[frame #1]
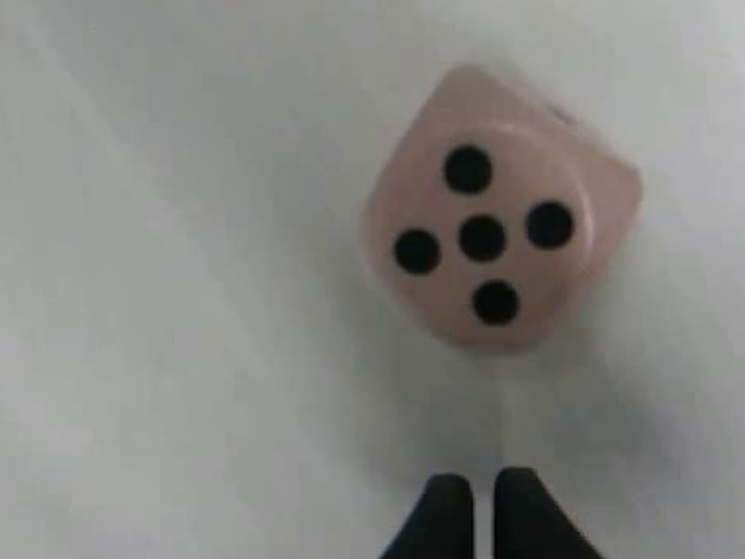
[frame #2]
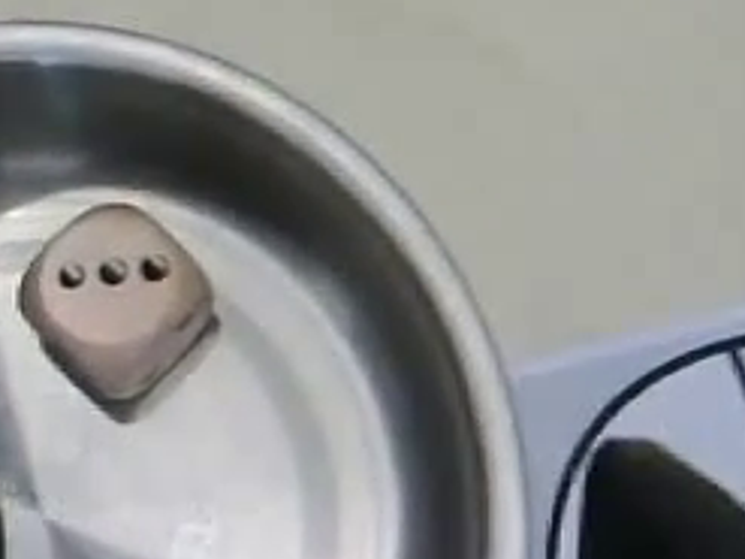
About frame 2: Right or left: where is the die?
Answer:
left
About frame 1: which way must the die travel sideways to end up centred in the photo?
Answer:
left
